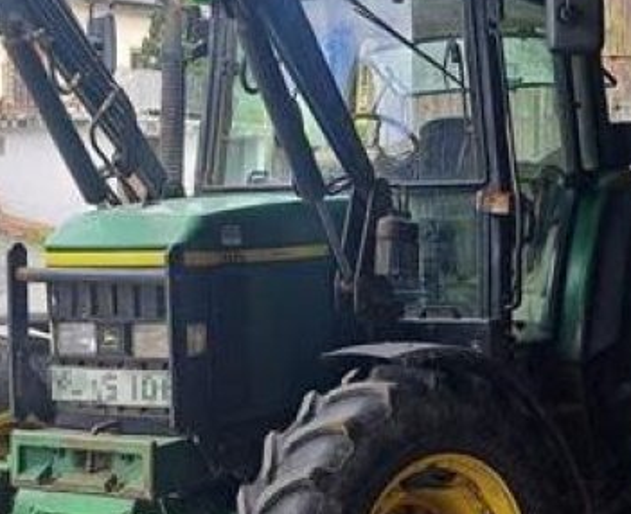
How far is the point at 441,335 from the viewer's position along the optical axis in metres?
4.71

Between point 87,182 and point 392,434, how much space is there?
1.68 metres

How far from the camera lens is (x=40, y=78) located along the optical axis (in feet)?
15.1

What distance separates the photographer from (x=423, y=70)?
4888mm

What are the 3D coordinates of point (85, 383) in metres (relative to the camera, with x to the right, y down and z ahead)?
(-0.70, 0.38, 4.20)

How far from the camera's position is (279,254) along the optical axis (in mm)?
4207

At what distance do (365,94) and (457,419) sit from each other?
4.94 feet

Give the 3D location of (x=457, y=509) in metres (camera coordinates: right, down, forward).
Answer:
(0.42, 0.74, 4.07)

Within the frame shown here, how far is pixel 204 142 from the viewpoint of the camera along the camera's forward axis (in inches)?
205

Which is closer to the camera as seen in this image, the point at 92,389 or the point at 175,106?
the point at 92,389

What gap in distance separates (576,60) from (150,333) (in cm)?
219

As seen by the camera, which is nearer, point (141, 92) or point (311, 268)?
point (311, 268)

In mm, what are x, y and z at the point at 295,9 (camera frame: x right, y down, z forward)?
(-59, -731, 4025)

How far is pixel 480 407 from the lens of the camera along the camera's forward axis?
3989 mm

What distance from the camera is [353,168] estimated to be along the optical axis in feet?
14.0

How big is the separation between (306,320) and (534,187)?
129cm

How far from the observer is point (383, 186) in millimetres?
4331

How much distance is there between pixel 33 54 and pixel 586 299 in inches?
85.3

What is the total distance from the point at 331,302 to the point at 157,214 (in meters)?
0.62

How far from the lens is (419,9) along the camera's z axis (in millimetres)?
4873

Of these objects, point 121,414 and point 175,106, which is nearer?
point 121,414

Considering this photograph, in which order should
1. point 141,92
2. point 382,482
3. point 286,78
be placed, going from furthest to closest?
point 141,92
point 286,78
point 382,482

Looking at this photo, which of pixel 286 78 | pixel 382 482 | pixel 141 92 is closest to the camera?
pixel 382 482
